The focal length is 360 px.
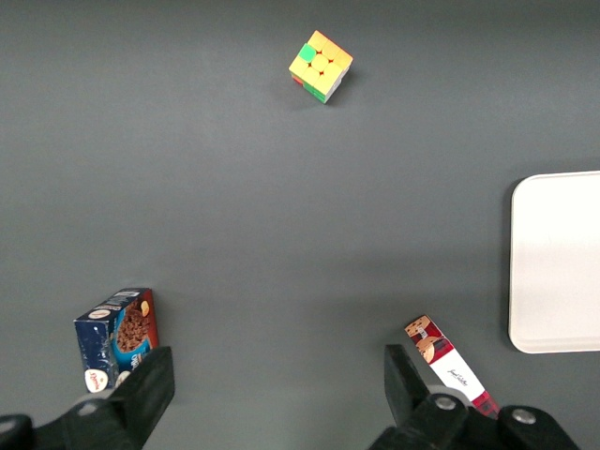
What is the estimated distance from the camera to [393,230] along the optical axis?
52.9 cm

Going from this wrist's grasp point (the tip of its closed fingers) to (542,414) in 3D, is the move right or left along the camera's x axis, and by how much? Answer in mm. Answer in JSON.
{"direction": "right", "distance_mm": 74}

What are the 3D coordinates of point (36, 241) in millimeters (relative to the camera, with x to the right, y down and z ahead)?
(-406, 17, 550)

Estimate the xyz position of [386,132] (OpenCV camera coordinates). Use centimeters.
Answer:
(11.8, -13.6, 50.9)

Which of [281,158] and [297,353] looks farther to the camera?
[297,353]

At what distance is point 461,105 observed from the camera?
1.639 feet

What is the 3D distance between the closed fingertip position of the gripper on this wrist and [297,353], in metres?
0.424

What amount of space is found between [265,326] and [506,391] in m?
0.386

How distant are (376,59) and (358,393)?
1.628ft

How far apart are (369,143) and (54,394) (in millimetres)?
635

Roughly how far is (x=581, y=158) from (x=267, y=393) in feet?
1.888

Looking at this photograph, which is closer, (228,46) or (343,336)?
(228,46)

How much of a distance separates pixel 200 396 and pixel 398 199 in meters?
0.437

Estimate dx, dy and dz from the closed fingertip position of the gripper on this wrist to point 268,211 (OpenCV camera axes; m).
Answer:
(-0.038, -0.079, 0.368)

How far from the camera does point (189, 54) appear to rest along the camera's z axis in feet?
1.647

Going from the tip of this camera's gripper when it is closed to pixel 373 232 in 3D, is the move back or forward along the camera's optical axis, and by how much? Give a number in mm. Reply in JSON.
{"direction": "forward", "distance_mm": 367}

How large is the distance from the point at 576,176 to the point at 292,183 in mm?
398

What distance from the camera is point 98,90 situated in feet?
1.686

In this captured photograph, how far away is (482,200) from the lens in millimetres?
518

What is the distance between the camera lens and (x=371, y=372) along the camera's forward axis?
1.853ft

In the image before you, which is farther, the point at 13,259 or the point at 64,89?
the point at 13,259

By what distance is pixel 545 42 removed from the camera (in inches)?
19.05

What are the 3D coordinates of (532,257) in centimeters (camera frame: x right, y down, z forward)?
(33.5, 4.0, 52.6)

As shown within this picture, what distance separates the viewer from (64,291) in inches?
22.06

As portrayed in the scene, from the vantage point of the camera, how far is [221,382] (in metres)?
0.574
